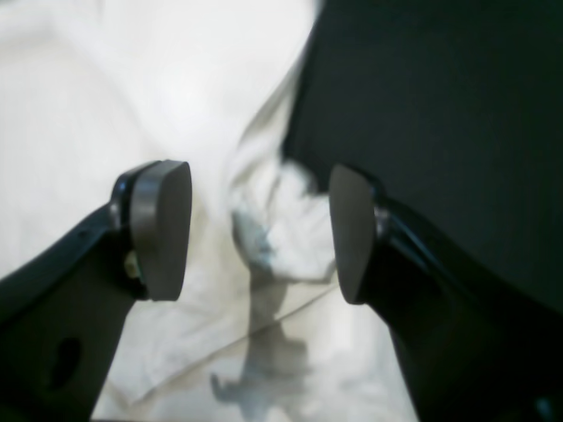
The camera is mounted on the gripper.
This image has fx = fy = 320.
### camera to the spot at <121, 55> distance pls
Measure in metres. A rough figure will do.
0.25 metres

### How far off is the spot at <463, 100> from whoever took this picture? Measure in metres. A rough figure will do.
0.20 metres

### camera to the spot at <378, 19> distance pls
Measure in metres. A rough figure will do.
0.21 metres

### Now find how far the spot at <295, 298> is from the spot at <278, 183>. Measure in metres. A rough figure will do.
0.08 metres

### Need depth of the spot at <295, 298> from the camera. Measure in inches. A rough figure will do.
9 inches

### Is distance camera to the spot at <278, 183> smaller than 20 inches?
yes

